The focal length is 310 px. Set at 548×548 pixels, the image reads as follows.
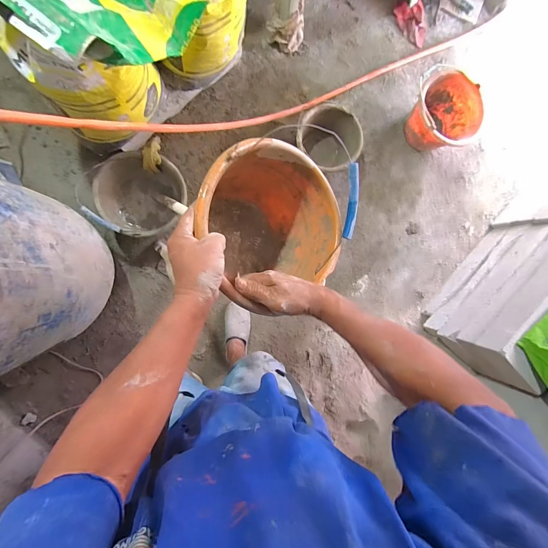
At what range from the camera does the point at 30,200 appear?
0.686 m

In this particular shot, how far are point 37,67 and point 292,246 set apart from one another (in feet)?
2.210

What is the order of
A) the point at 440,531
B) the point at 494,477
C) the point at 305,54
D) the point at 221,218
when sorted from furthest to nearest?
the point at 305,54 > the point at 221,218 > the point at 494,477 > the point at 440,531

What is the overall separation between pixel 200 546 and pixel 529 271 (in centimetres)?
126.2

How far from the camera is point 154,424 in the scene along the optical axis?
0.332 meters

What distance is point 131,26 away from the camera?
688 mm

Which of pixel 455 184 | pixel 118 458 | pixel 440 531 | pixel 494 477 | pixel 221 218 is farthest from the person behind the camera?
pixel 455 184

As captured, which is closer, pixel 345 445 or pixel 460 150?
pixel 345 445

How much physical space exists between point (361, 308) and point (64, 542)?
123.2cm

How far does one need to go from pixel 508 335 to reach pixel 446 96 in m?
0.967

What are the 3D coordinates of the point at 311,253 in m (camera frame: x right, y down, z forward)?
(0.072, -0.040, 0.603)

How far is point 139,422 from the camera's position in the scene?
0.315 m

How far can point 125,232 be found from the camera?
3.276 ft

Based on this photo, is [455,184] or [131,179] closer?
[131,179]

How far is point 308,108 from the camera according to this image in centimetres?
115.8

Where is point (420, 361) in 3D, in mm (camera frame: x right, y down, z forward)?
(165, 99, 349)

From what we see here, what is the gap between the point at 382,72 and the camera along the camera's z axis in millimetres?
1302

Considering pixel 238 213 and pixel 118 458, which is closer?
pixel 118 458

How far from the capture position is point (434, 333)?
123.7 centimetres

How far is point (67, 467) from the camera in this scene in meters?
0.274

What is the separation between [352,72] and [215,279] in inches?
51.78

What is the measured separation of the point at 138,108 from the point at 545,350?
1.317 m

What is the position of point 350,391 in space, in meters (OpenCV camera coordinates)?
(0.303, 0.467, 1.224)
